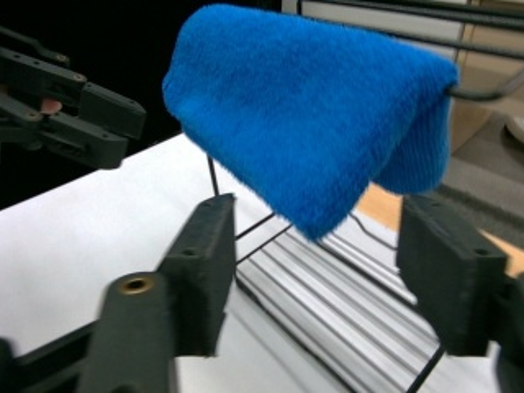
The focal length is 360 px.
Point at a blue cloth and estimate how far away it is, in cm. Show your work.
Location: (308, 102)
Opposite edges: (286, 218), (325, 22)
Apparent size = √((325 - 286)² + (218 - 22)²) = 200 px
Real size ≈ 8.3 cm
Depth = focal length · real size / apparent size = 360 · 8.3 / 200 = 14.9 cm
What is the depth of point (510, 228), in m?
1.29
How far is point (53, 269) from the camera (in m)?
0.42
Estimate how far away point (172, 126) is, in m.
1.69
